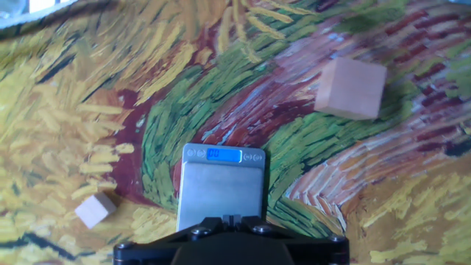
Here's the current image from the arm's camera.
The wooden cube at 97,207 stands 1.1 inches high.
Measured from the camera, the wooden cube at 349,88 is 14.9 inches away.
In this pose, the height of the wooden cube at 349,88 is 2.3 inches.
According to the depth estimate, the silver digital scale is 16.5 inches from the camera.
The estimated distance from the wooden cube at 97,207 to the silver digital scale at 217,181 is 5.8 inches.
